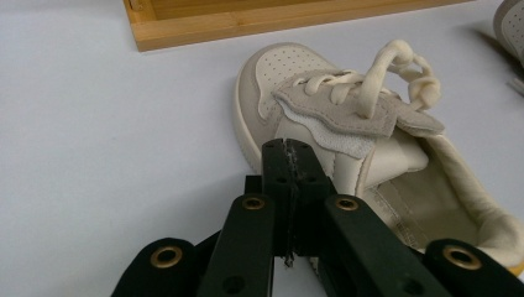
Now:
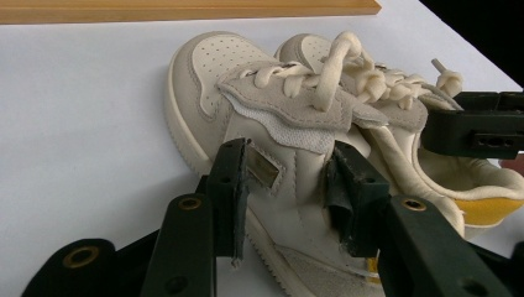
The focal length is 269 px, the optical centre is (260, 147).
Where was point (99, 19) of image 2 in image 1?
[311, 22]
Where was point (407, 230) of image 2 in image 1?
on the gripper
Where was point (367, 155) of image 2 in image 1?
moved
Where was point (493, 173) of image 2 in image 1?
moved
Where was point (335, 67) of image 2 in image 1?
moved
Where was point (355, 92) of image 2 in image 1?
moved
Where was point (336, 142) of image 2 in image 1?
moved
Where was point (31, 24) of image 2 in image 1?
[276, 30]
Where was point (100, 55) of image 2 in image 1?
[319, 47]
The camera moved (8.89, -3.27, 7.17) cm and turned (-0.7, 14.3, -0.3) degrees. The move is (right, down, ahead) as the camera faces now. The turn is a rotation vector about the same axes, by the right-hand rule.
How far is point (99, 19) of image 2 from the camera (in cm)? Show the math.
Match in image 1: (311, 22)
Lens distortion: small
Corrected for the turn = (311, 22) rotated by (0.7, -14.3, 0.3) degrees = (244, 20)
Parallax in x = 244 - 99 = 145 px
Pixels from centre = 244 - 260 = -16 px
Depth = (focal length · move right - pixels from centre · move ahead) / parallax = (269 · 8.89 - (-16) · 7.17) / 145 = (2391.41 - (-114.72)) / 145 = 2506.13 / 145 = 17.3 cm
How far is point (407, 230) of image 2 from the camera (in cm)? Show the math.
Match in image 1: it moves with the camera, so can't triangulate
Depth by eye ≈ 6.1 cm
